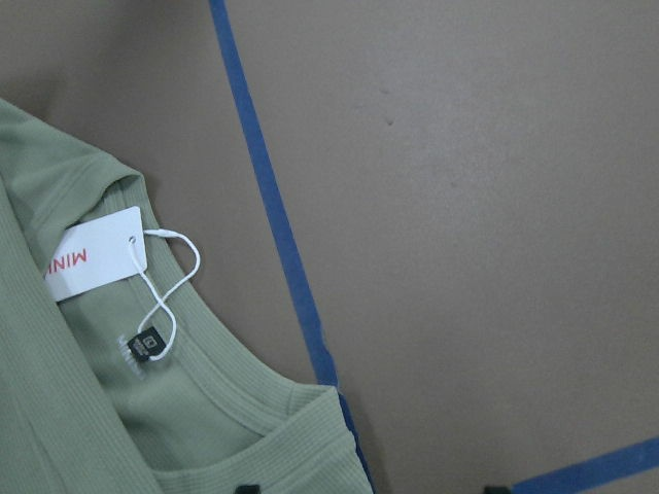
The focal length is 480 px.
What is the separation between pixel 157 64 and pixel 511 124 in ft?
0.716

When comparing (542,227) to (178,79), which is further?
(178,79)

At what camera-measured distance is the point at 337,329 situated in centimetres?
22.4

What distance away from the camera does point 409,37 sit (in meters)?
0.280

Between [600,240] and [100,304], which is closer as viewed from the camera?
[600,240]

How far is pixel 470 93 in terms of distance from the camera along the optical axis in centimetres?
26.0

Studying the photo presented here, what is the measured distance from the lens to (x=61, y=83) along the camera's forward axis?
0.310m

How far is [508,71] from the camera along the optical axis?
0.857ft

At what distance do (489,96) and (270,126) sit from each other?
0.122 metres

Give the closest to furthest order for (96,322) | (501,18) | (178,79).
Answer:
(96,322) → (501,18) → (178,79)

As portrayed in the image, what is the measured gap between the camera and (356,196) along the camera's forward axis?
24.8 cm

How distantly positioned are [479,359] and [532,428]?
34 mm

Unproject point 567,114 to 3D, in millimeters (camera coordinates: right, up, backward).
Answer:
(123, 68, -246)

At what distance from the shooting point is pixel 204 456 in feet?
0.699

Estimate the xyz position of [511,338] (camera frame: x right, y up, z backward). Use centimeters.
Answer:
(8.0, -4.1, -21.1)

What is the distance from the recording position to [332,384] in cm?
21.6

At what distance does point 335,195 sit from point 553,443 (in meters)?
0.150

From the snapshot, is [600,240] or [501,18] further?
[501,18]

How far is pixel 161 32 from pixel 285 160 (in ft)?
0.447

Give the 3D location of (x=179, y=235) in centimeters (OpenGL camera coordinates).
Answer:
(-8.0, 0.5, -25.3)

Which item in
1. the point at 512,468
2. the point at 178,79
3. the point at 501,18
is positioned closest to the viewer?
the point at 512,468

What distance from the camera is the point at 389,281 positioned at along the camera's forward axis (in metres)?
0.229
